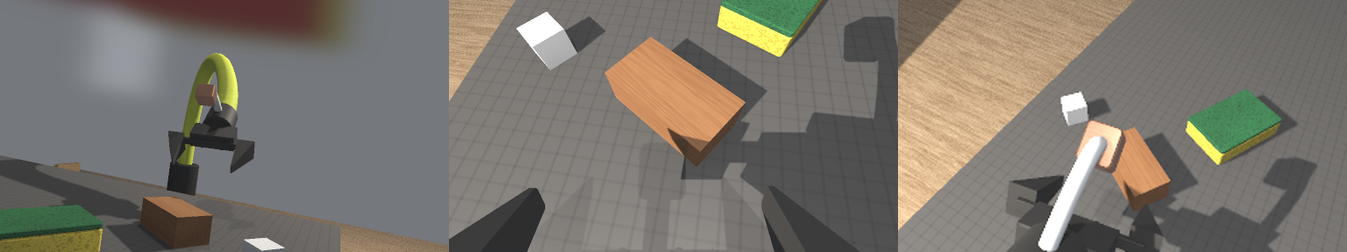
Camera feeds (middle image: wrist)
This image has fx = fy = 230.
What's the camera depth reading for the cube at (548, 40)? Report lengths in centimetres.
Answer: Roughly 20.8cm from the viewpoint.
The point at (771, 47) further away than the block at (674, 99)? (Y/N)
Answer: Y
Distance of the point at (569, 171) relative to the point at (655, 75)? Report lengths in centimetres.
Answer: approx 10.1cm
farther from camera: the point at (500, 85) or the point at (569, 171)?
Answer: The point at (500, 85), I'd say.
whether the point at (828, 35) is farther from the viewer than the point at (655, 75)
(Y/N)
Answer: Y
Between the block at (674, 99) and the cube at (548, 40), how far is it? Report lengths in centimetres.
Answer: About 13.1cm.
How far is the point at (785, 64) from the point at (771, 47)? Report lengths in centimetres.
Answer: Around 2.2cm, point to point.
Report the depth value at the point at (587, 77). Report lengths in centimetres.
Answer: Estimated at 22.5cm.
